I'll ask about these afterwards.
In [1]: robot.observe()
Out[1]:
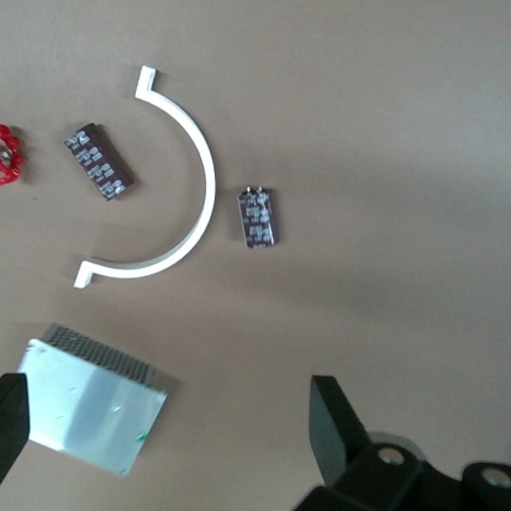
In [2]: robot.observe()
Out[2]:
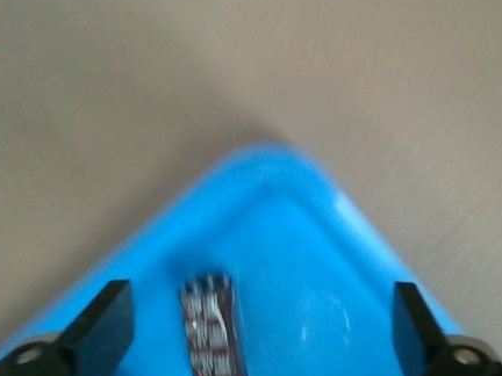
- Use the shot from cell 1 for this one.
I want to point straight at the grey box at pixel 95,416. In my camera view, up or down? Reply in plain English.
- Down, in its own frame.
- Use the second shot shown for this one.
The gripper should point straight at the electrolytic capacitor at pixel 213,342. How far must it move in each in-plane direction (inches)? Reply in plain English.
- It needs 1 inch left and 2 inches down.
